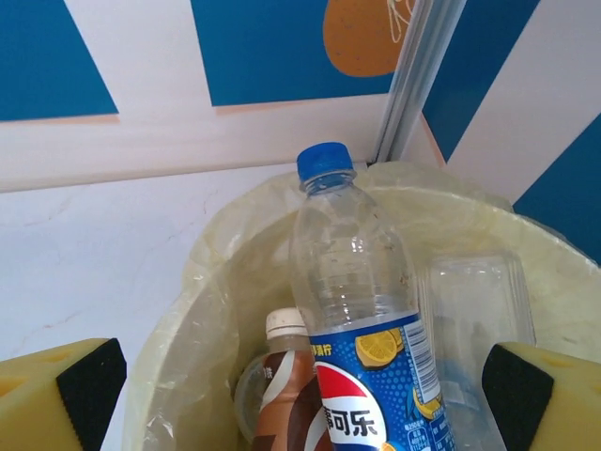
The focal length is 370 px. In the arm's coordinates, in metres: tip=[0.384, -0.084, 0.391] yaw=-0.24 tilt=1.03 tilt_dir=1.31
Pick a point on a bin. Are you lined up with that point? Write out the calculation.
Bin: pixel (211, 282)
Spot straight below the gripper: (290, 410)
Error right in the image ≈ -0.043 m
Error up in the image ≈ 0.052 m
Image right, in the arm's axes = (cos(yaw), sin(yaw)) = (cos(-0.24), sin(-0.24)) = (0.971, -0.238)
Image up, in the arm's axes = (-sin(yaw), cos(yaw)) = (0.238, 0.971)
Move = error right × image right + error up × image up = -0.043 × (0.971, -0.238) + 0.052 × (0.238, 0.971) = (-0.029, 0.061) m
Goal = tip + move = (0.384, -0.084) + (-0.029, 0.061) = (0.355, -0.023) m
Distance to move = √((-0.029)² + 0.061²) = 0.068 m
Lined up (within 0.02 m)? 0.068 ≥ 0.02, so no
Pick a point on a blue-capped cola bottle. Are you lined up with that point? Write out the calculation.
Blue-capped cola bottle: pixel (352, 282)
Spot straight below the gripper: (290, 410)
Error right in the image ≈ 0.026 m
Error up in the image ≈ 0.046 m
Image right, in the arm's axes = (cos(yaw), sin(yaw)) = (cos(-0.24), sin(-0.24)) = (0.971, -0.238)
Image up, in the arm's axes = (-sin(yaw), cos(yaw)) = (0.238, 0.971)
Move = error right × image right + error up × image up = 0.026 × (0.971, -0.238) + 0.046 × (0.238, 0.971) = (0.036, 0.038) m
Goal = tip + move = (0.384, -0.084) + (0.036, 0.038) = (0.420, -0.046) m
Distance to move = √(0.036² + 0.038²) = 0.052 m
Lined up (within 0.02 m)? 0.052 ≥ 0.02, so no
